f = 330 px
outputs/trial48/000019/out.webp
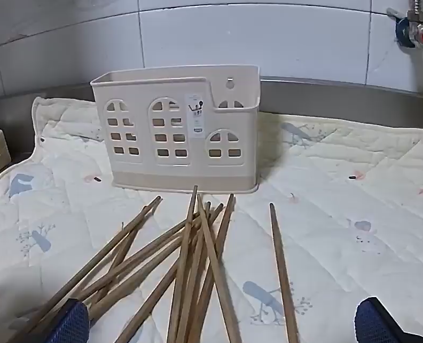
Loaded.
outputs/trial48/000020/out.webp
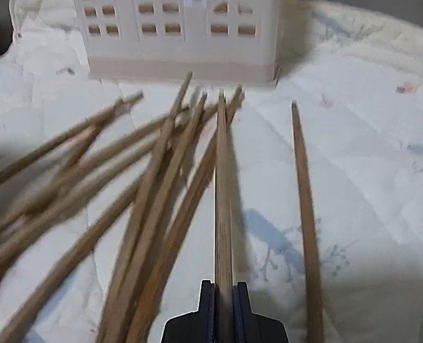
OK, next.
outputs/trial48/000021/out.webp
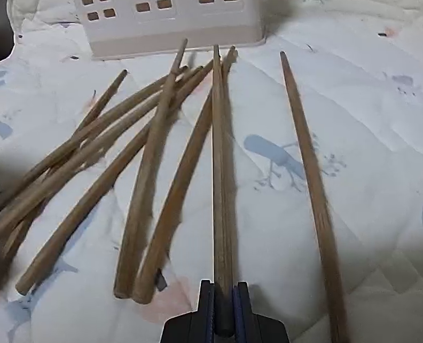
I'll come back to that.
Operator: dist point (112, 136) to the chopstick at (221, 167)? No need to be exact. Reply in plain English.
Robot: Around 3 inches.
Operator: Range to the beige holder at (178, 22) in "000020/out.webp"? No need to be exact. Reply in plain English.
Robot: The beige holder at (178, 22) in "000020/out.webp" sits about 10 inches away.
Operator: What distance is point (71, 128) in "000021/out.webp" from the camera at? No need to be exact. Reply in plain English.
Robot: Depth: 10 inches.
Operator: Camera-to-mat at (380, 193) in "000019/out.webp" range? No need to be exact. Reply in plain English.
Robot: Its depth is about 15 inches.
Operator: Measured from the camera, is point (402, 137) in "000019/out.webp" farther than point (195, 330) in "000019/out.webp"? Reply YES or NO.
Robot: YES.
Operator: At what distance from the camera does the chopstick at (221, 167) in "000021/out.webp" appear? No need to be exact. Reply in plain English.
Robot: Depth: 7 inches.
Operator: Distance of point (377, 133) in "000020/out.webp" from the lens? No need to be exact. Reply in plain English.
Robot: The depth is 9 inches.
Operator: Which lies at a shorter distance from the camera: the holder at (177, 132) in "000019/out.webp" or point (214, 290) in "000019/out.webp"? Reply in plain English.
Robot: Point (214, 290) in "000019/out.webp" is closer to the camera.
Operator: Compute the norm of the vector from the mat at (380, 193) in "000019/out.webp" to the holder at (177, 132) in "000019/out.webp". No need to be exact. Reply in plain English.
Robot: I get 10 inches.
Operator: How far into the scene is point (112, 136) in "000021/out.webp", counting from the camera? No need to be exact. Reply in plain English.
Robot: Roughly 9 inches from the viewpoint.
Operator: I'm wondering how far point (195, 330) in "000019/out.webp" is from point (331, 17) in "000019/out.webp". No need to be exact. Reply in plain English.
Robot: It comes to 16 inches.
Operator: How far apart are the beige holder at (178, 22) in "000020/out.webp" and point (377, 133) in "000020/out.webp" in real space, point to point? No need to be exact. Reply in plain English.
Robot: Just about 7 inches.
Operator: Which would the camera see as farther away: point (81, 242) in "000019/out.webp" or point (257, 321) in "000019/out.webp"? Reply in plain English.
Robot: The more distant is point (81, 242) in "000019/out.webp".
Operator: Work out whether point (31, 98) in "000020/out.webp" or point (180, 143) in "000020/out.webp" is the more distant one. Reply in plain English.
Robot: It's point (31, 98) in "000020/out.webp".
